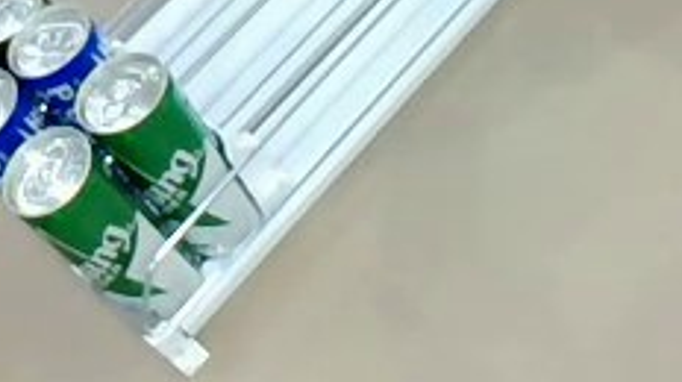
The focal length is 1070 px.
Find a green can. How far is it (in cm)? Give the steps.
Position in the image: (133, 107)
Edges: (135, 184), (206, 127)
Size in pixels = sqrt((206 - 135)^2 + (184 - 127)^2) = 91 px
True size: about 4.8 cm
Distance = focal length * true size / size in pixels = 1070 * 4.8 / 91 = 56.4 cm
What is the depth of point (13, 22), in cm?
61.0
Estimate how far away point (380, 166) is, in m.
0.632
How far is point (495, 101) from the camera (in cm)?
63.8
